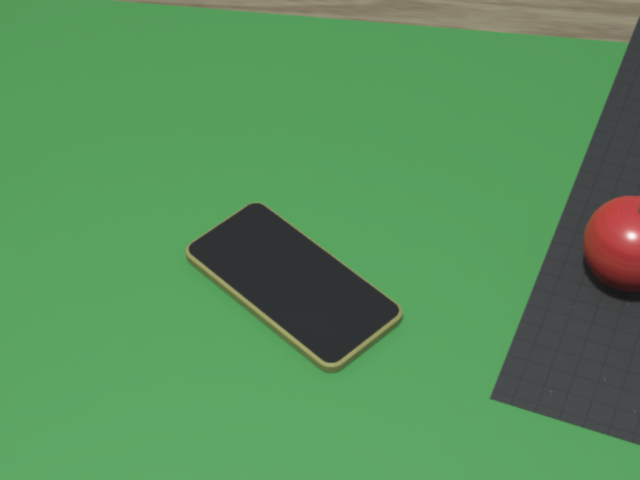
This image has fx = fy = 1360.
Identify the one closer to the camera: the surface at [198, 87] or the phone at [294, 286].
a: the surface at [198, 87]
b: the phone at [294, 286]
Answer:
b: the phone at [294, 286]
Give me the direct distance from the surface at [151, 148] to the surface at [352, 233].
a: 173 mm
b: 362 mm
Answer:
a: 173 mm
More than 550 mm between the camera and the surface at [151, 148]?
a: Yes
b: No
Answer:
a: Yes
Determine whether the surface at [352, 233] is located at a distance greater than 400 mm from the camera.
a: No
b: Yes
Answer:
b: Yes
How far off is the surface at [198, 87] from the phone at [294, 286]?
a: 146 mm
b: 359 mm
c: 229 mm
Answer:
c: 229 mm
